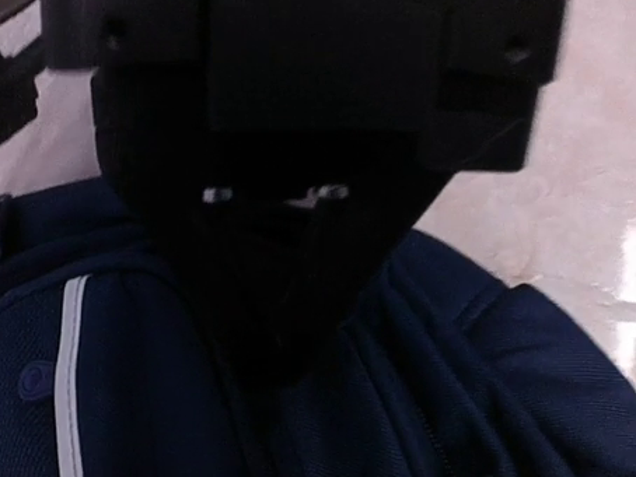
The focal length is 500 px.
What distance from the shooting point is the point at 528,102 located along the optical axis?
62 mm

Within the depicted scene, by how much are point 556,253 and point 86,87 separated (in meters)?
0.276

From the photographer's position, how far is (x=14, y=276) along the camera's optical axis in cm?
16.3

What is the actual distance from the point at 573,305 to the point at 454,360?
65 mm

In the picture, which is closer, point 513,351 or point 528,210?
point 513,351

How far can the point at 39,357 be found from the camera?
0.136 metres

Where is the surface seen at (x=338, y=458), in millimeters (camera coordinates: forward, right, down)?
(119, 5, 57)

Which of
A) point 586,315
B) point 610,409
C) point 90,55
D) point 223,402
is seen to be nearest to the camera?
point 90,55

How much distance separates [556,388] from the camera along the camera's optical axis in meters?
0.115

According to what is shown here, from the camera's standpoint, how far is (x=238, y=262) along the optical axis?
0.099 m

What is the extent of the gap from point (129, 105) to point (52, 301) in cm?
10.6

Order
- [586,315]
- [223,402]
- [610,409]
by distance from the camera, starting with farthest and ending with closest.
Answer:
[586,315]
[223,402]
[610,409]

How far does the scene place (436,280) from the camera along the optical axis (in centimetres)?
15.0

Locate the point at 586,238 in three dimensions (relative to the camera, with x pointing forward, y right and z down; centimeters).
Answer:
(16.8, 10.1, -0.1)

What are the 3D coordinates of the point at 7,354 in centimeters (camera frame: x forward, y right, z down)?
(14.2, -10.5, 3.8)

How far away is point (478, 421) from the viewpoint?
0.115m

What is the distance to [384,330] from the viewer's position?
0.140m

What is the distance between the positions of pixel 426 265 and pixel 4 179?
0.265 metres

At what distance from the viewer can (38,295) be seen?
0.495ft

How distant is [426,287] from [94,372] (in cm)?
10.2

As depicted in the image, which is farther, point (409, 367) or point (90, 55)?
point (409, 367)

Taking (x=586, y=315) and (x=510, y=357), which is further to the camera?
(x=586, y=315)

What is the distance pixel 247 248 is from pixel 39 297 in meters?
0.099
